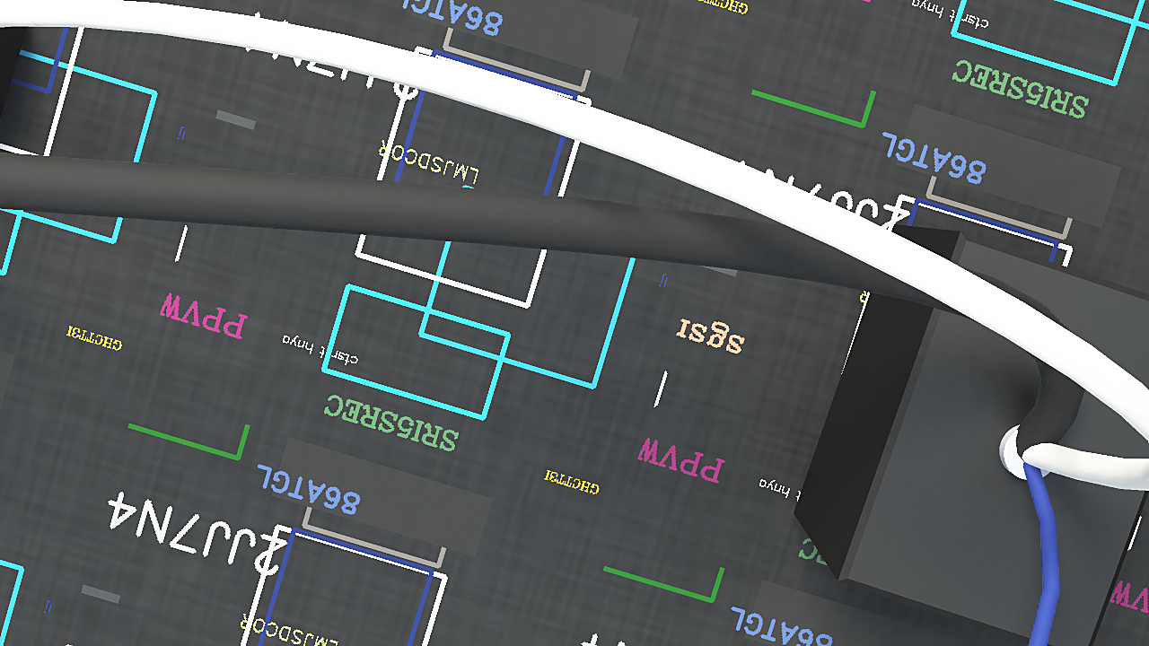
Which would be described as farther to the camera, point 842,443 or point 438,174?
point 438,174

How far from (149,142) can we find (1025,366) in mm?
301

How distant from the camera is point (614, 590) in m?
0.564

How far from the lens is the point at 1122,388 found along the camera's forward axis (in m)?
0.315

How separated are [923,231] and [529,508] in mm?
168

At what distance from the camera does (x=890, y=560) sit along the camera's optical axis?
0.460 metres

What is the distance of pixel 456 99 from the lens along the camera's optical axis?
1.131ft

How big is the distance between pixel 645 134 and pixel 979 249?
0.164 m

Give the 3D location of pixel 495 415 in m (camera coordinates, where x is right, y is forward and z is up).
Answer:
(-0.027, 0.560, -0.033)

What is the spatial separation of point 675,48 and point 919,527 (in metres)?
0.189

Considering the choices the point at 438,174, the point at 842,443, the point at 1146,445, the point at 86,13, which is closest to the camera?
the point at 86,13

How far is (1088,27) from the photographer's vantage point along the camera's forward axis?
547mm

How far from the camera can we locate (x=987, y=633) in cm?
56.5

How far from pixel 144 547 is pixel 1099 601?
320 millimetres

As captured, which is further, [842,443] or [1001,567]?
[842,443]

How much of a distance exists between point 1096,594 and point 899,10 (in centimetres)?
20.8

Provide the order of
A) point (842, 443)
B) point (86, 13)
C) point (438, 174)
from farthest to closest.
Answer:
point (438, 174) > point (842, 443) > point (86, 13)

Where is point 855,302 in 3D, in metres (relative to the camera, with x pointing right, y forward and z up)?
(0.098, 0.556, 0.007)

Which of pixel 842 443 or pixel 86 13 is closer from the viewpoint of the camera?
pixel 86 13

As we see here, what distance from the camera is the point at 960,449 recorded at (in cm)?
45.7

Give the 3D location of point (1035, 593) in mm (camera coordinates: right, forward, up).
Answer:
(133, 461, -78)

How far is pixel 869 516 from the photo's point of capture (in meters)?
0.459

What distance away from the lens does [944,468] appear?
0.458 m
